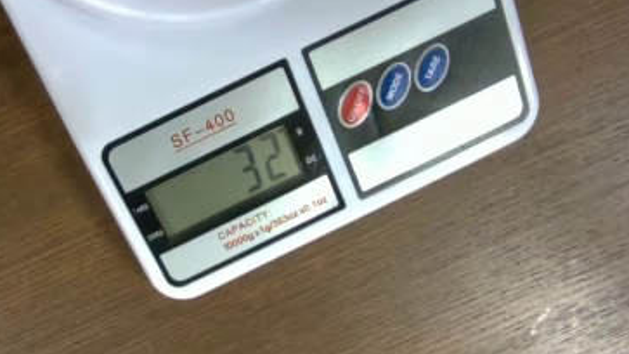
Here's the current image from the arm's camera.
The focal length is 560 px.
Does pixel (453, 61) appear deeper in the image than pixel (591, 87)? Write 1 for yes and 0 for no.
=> 0
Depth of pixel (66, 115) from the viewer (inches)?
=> 6.7 in
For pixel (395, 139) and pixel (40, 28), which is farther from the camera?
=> Pixel (395, 139)
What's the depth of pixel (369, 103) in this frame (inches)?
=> 7.8 in
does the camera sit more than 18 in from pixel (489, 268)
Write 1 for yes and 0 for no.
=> 0
